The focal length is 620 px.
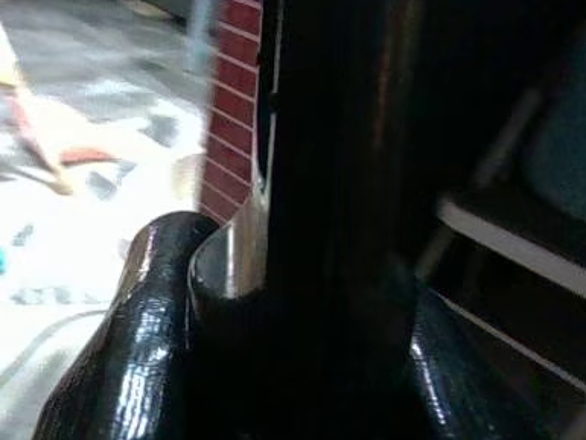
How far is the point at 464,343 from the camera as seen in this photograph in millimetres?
68

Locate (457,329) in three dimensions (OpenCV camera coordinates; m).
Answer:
(0.018, 0.012, 0.069)

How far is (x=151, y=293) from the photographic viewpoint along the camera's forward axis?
6.9 cm

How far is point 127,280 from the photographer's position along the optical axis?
2.95 inches

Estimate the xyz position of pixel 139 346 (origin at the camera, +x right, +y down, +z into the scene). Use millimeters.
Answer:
(-16, 13, 62)

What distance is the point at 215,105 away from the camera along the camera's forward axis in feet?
3.613

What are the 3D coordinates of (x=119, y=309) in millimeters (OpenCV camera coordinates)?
(-19, 10, 67)

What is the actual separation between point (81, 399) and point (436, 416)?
3.4cm

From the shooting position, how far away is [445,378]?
6.2 centimetres

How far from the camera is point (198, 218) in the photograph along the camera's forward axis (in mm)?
89

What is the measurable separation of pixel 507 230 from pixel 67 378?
109.6cm

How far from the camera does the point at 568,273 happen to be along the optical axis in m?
1.030

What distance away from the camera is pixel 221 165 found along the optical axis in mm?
1129

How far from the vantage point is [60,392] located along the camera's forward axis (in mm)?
61
